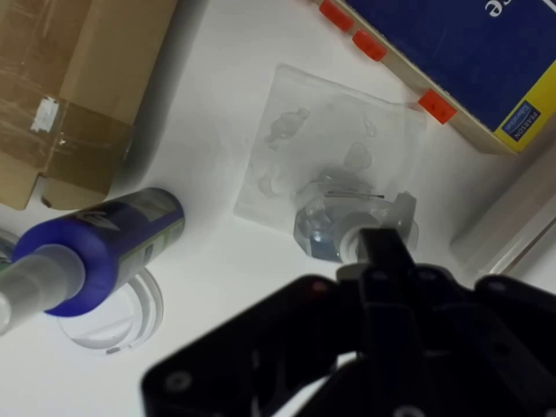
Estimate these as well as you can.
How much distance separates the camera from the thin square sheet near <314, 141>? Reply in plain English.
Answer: The camera sees the thin square sheet near <314, 141> at a depth of 32.7 cm.
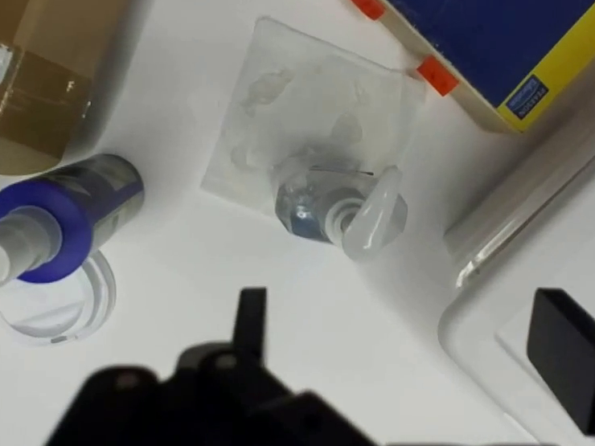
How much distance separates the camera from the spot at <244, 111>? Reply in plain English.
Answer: The camera sees the spot at <244, 111> at a depth of 39.9 cm.
